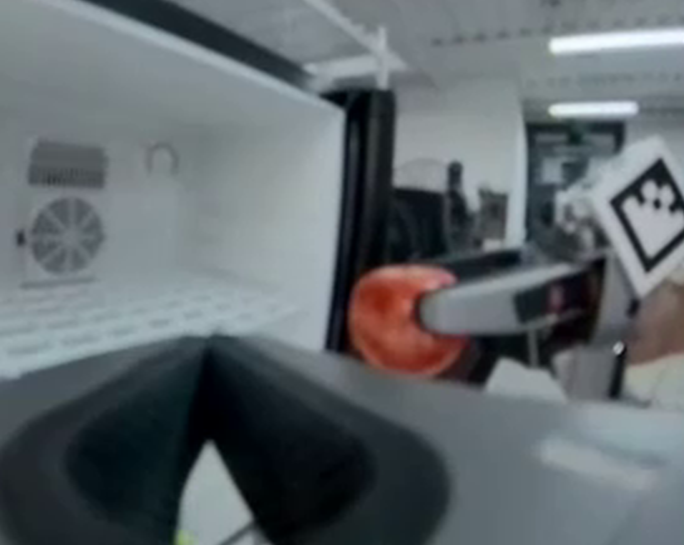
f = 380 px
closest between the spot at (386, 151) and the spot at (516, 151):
the spot at (386, 151)
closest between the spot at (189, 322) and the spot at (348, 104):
the spot at (189, 322)
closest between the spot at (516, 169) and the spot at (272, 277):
the spot at (272, 277)
